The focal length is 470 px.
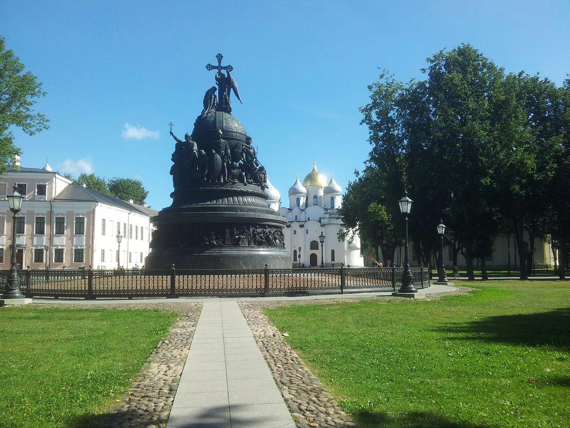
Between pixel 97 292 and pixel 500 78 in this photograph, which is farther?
pixel 500 78

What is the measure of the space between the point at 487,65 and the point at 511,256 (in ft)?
156

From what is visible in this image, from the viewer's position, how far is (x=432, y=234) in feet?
123

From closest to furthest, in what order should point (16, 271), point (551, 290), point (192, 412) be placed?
1. point (192, 412)
2. point (16, 271)
3. point (551, 290)

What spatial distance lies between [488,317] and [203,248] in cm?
1610

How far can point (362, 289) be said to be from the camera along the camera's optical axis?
21172 millimetres

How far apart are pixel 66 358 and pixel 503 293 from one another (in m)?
19.6

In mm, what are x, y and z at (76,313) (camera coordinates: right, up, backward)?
(-6050, -2884, -13766)

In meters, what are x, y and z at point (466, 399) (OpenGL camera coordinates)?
(2.03, -2.07, -5.31)

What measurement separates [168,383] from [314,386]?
1.87 m

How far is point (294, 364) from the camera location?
7.20m

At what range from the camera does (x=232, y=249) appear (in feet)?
83.7

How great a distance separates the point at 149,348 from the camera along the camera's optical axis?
27.3 ft

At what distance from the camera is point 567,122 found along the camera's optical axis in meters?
38.6

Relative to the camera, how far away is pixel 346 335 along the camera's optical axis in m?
9.55

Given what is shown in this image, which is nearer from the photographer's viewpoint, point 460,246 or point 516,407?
point 516,407

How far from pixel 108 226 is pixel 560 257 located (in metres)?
45.8

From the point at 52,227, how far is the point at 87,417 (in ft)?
168

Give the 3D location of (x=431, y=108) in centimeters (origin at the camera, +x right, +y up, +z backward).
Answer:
(1106, 798, -3584)

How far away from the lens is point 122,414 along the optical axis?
495 cm

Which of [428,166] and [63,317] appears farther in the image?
[428,166]

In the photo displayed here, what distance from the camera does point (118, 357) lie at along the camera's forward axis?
751 cm

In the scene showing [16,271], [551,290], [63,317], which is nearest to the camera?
[63,317]
